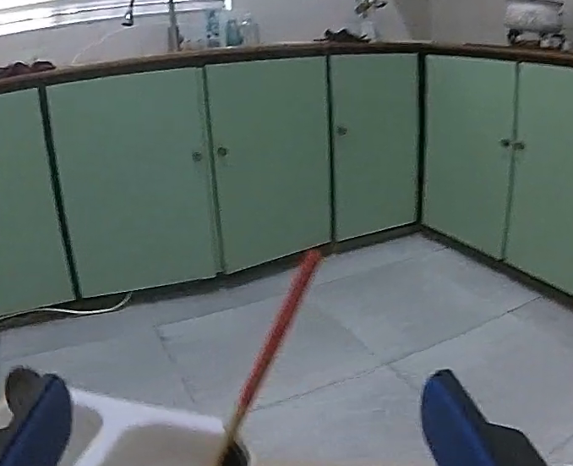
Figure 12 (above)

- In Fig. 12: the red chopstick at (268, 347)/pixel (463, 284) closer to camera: The red chopstick at (268, 347)
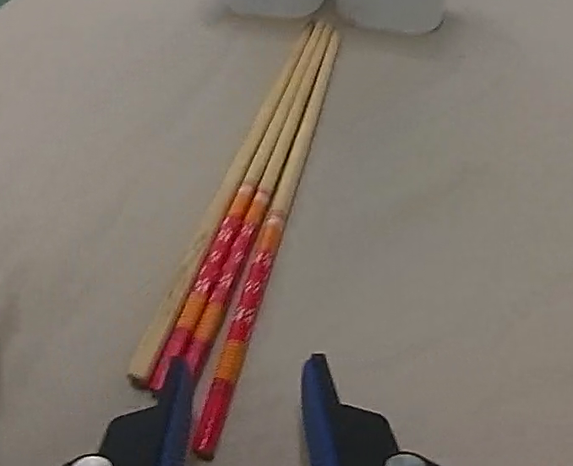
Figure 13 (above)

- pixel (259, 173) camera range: 0.7 ft
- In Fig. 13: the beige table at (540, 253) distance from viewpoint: 0.6 ft
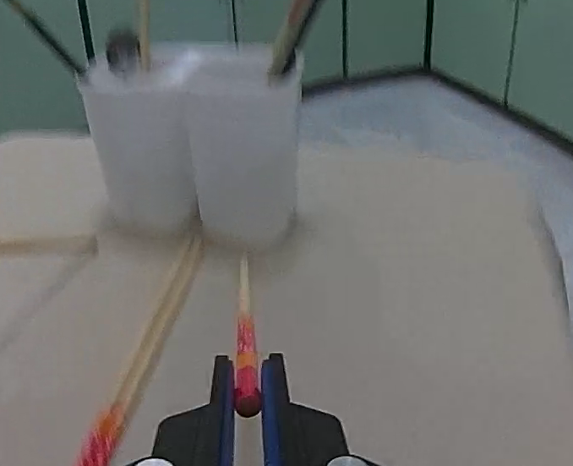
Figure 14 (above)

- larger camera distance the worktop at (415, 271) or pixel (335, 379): The worktop at (415, 271)
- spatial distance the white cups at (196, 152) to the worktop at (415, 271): 0.6 ft
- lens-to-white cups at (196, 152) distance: 1.1 ft
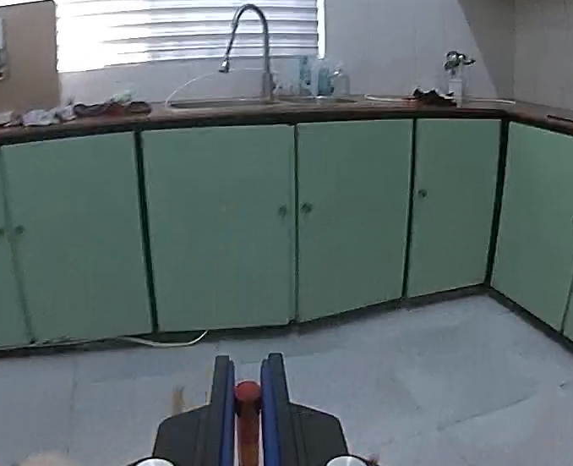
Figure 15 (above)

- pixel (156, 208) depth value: 5.2 ft
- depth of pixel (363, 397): 4.9 ft
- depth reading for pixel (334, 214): 5.8 ft
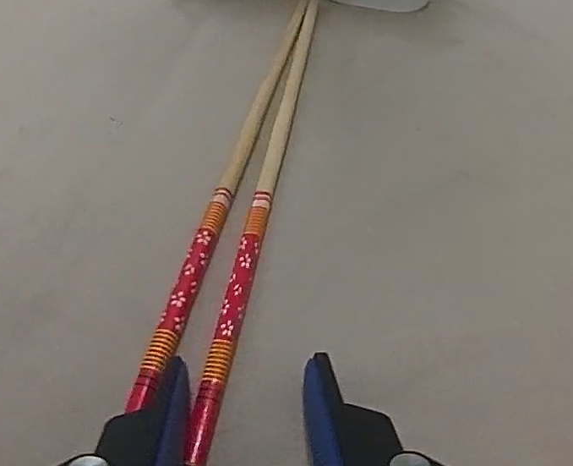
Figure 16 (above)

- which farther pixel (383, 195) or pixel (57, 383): Pixel (383, 195)
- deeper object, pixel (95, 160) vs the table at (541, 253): Pixel (95, 160)
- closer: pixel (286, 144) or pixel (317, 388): Pixel (317, 388)
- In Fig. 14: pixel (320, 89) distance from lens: 6.6 ft
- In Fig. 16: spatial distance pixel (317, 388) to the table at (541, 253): 0.3 ft
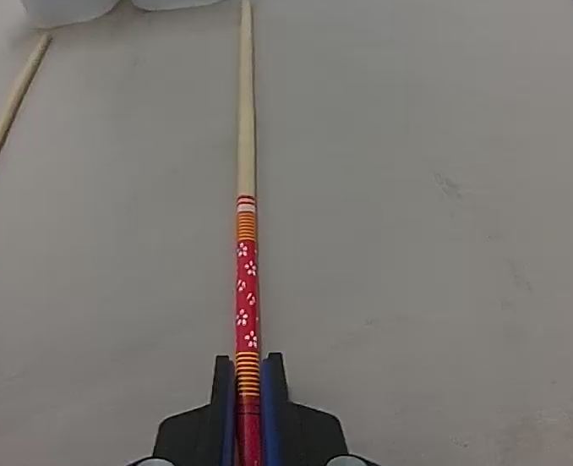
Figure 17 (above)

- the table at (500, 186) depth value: 0.5 ft
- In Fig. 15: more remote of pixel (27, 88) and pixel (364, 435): Pixel (27, 88)
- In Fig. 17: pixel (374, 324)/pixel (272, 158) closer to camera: Pixel (374, 324)
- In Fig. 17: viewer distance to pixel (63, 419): 0.4 ft
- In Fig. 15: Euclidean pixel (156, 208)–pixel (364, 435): 3.0 ft
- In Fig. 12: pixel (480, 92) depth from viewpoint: 5.6 ft
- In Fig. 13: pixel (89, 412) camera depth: 0.4 ft
